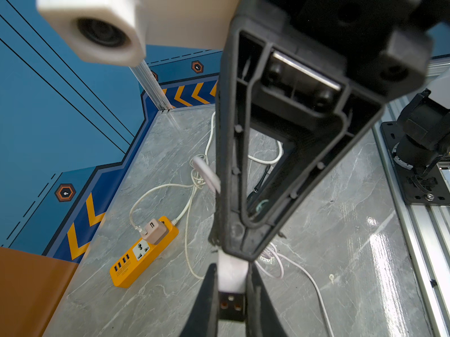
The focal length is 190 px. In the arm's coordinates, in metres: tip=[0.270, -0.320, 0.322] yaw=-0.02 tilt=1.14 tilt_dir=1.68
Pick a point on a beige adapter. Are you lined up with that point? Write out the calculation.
Beige adapter: at (155, 230)
Spot straight below the gripper: (233, 272)
Gap right in the image ≈ -0.234 m
Gap up in the image ≈ 0.122 m
Image right, in the arm's axes = (cos(yaw), sin(yaw)) = (cos(-0.02), sin(-0.02)) = (1.000, -0.020)
Image up, in the arm's axes = (-sin(yaw), cos(yaw)) = (0.020, 1.000)
Move = gap right × image right + gap up × image up = -0.234 × (1.000, -0.020) + 0.122 × (0.020, 1.000) = (-0.232, 0.127) m
New position = tip + move = (0.270, -0.320) + (-0.232, 0.127) = (0.038, -0.193) m
Length of the move = √((-0.232)² + 0.127²) = 0.264 m
Lined up (within 0.02 m)? 0.264 ≥ 0.02, so no
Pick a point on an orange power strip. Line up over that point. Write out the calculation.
Orange power strip: at (141, 254)
Spot straight below the gripper: (233, 272)
Gap right in the image ≈ -0.289 m
Gap up in the image ≈ 0.092 m
Image right, in the arm's axes = (cos(yaw), sin(yaw)) = (cos(-0.02), sin(-0.02)) = (1.000, -0.020)
Image up, in the arm's axes = (-sin(yaw), cos(yaw)) = (0.020, 1.000)
Move = gap right × image right + gap up × image up = -0.289 × (1.000, -0.020) + 0.092 × (0.020, 1.000) = (-0.287, 0.098) m
New position = tip + move = (0.270, -0.320) + (-0.287, 0.098) = (-0.017, -0.222) m
Length of the move = √((-0.287)² + 0.098²) = 0.303 m
Lined up already (within 0.02 m)? 0.303 ≥ 0.02, so no
